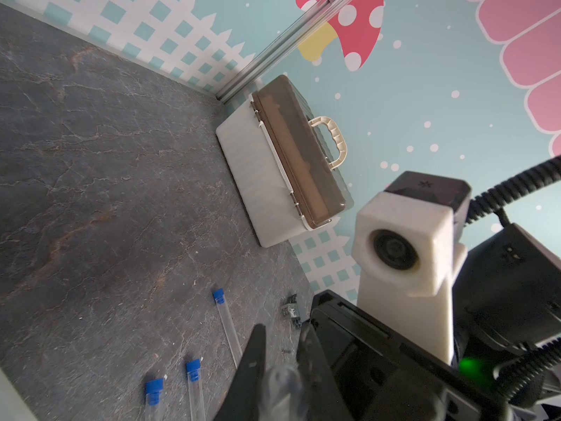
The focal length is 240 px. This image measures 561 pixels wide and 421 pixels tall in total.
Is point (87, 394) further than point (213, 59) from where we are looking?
No

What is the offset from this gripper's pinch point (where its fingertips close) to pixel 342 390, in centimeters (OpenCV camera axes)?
(3.1, 3.6, 2.3)

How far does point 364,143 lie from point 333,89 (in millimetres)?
163

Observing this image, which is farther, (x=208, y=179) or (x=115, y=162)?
(x=208, y=179)

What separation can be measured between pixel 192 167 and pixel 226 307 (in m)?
0.253

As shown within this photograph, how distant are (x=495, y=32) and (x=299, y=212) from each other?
1.845ft

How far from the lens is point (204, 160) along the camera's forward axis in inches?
19.85

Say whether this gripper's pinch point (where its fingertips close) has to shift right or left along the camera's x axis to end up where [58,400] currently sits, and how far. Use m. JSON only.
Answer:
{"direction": "left", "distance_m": 0.180}

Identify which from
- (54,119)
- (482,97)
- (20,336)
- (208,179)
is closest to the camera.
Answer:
(20,336)

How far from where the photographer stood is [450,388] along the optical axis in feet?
0.354

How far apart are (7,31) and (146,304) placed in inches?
13.57

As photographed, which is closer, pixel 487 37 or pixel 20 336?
pixel 20 336

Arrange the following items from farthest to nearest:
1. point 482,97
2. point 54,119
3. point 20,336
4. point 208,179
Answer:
1. point 482,97
2. point 208,179
3. point 54,119
4. point 20,336

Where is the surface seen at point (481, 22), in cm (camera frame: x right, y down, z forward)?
(44.1, -38.6, 50.6)

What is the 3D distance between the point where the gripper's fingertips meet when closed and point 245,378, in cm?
3.0

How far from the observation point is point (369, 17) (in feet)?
1.904

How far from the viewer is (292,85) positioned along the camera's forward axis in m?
0.517

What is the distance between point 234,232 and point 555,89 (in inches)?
28.24

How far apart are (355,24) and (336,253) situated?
580 mm

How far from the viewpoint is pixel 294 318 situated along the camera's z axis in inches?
20.63

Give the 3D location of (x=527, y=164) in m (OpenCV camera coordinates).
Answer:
(0.540, -0.095, 0.511)

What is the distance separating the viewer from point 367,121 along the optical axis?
2.026ft

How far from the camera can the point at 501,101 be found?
1.680 feet

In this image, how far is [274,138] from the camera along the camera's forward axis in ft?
1.665

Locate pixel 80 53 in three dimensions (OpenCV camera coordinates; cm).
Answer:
(-30.1, -22.1, 34.6)

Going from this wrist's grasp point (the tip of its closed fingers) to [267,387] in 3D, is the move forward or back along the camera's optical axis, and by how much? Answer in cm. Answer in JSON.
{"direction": "back", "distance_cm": 2.6}

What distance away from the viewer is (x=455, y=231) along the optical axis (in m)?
0.096
